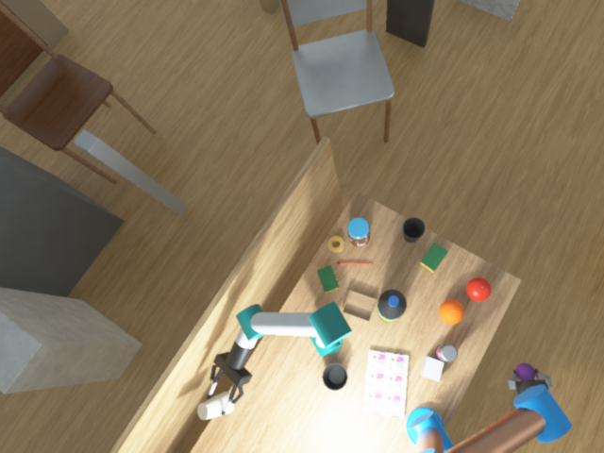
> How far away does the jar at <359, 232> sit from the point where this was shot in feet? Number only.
4.6
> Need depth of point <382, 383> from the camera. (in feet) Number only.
4.4
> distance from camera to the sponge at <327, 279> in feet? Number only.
4.8
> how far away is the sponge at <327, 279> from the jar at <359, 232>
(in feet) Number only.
0.7
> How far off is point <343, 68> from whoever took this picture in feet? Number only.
6.4
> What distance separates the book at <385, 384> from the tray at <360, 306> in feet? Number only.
0.9
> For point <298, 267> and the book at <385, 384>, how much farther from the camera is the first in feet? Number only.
1.5
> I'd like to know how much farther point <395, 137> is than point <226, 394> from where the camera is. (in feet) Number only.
3.3
